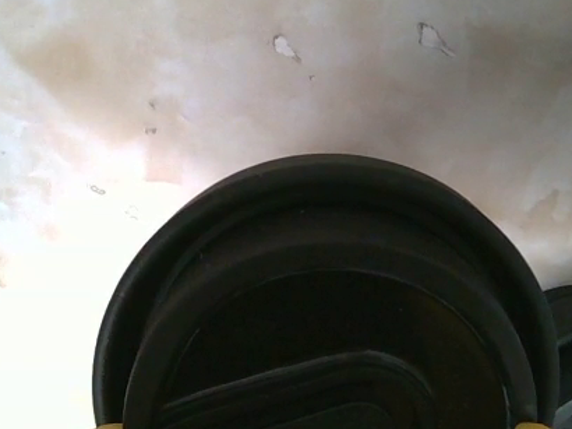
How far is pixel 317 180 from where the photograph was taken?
10.0 cm

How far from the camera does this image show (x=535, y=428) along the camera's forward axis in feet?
0.278

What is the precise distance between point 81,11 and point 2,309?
0.114m

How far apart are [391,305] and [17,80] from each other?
0.169 m

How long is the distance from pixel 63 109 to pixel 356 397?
159 mm

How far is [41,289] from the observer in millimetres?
211

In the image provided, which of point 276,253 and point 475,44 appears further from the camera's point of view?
point 475,44

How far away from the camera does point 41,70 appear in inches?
7.82

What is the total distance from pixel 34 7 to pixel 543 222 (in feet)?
0.651

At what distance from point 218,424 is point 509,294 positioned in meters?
0.058

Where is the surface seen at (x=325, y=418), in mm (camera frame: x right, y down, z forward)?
(7, 33, 88)

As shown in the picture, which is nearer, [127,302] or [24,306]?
[127,302]

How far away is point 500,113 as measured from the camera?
199 millimetres

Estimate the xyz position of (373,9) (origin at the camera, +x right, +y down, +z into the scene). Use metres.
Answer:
(0.031, -0.071, 0.194)

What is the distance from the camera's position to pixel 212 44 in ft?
0.644

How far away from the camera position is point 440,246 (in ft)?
0.313

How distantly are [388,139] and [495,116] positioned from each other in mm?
40

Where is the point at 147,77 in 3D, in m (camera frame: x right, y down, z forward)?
(-0.048, -0.048, 0.199)

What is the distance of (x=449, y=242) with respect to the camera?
9.9 centimetres

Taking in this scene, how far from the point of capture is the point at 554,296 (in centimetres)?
20.2

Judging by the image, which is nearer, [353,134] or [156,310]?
[156,310]
